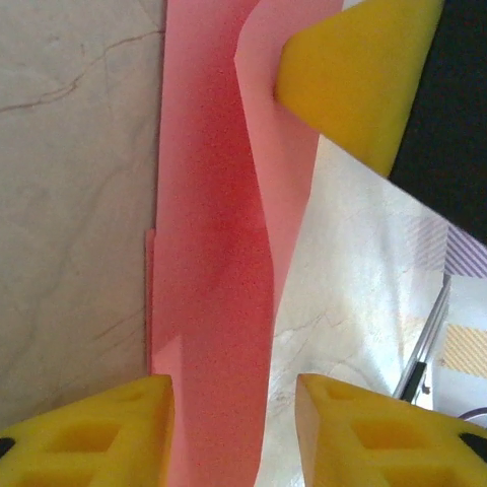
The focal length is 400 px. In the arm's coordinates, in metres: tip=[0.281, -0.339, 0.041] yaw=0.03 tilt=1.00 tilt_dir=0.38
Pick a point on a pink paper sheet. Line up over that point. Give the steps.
Pink paper sheet: at (230, 200)
Going straight down, the gripper lands at: (173, 374)
Gap right in the picture ≈ 0.018 m
Gap up in the picture ≈ 0.043 m
Picture right, in the arm's axes = (cos(yaw), sin(yaw)) = (cos(0.03), sin(0.03)) = (1.000, 0.030)
Picture up, in the arm's axes = (-sin(yaw), cos(yaw)) = (-0.030, 1.000)
Move = gap right × picture right + gap up × picture up = 0.018 × (1.000, 0.030) + 0.043 × (-0.030, 1.000) = (0.017, 0.044) m
New position = tip + move = (0.281, -0.339) + (0.017, 0.044) = (0.298, -0.295) m
Distance to move = √(0.017² + 0.044²) = 0.047 m
Lined up to begin with (within 0.02 m)? 0.047 ≥ 0.02, so no
